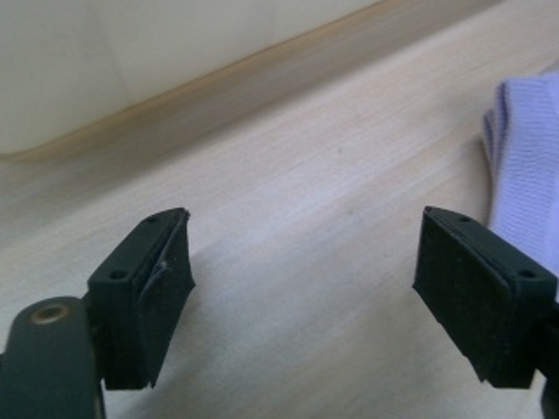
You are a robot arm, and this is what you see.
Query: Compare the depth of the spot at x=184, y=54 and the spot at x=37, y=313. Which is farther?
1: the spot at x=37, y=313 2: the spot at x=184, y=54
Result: 2
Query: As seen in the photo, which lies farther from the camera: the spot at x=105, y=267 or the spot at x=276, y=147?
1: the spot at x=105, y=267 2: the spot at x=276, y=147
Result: 2
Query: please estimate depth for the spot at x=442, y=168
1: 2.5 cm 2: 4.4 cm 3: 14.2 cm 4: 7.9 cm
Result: 3
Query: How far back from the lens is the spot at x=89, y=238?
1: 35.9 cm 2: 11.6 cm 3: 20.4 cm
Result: 2
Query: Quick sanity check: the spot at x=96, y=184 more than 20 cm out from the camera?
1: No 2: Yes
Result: 1
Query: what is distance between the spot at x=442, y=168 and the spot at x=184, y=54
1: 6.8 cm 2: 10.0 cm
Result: 2
